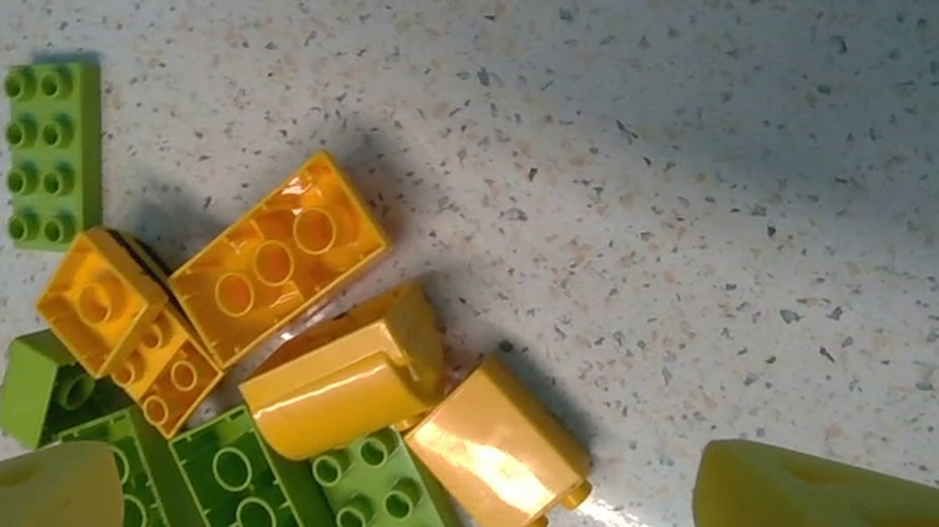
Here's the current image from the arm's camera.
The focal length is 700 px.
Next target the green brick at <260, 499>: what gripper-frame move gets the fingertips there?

0.04 metres left / 0.09 metres down / 0.08 metres forward

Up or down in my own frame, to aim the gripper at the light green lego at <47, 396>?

down

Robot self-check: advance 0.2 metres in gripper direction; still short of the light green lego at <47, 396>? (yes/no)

no

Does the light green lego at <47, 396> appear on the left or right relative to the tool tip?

left

